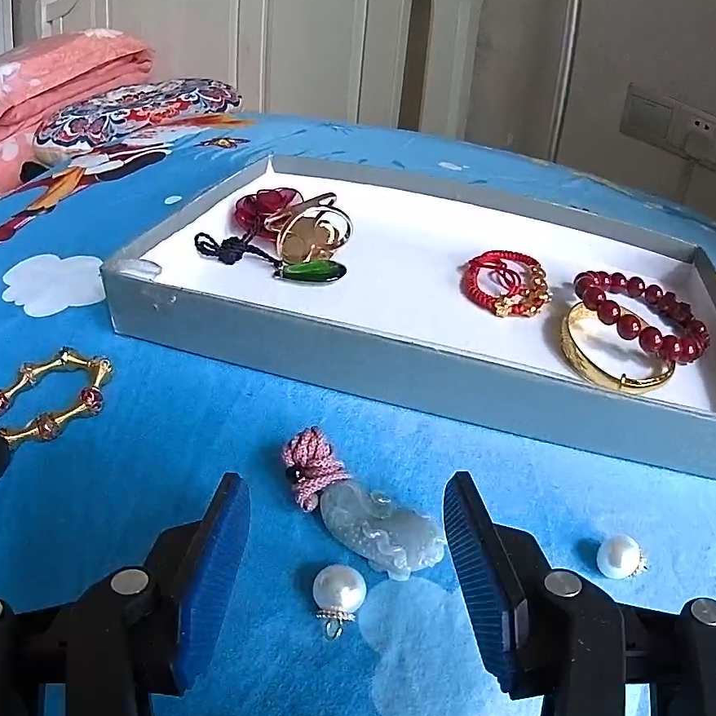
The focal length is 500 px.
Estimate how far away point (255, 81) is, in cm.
94.0
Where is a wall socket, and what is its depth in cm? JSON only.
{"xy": [662, 121], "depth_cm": 60.8}
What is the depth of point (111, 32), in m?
0.937
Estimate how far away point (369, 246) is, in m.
0.272
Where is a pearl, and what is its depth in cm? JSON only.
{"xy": [336, 589], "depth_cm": 11.8}
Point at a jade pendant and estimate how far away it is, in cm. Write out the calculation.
Position in the image: (318, 272)
Edge pixels: (276, 271), (346, 271)
Size in pixels = 346 − 276 = 70 px
Physical size ≈ 3.4 cm
Depth = focal length × physical size / size in pixels = 500 × 3.4 / 70 = 24.3 cm
